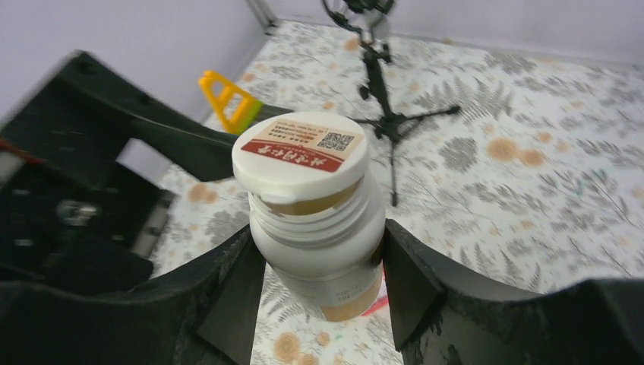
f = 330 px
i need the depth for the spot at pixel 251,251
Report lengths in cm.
11.7 cm
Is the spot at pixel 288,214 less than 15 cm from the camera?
Yes
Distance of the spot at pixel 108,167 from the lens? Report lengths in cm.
18.2 cm
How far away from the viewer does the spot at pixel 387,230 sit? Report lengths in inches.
5.1 in
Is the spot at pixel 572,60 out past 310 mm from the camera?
Yes
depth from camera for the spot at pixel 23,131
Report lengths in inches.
6.1 in
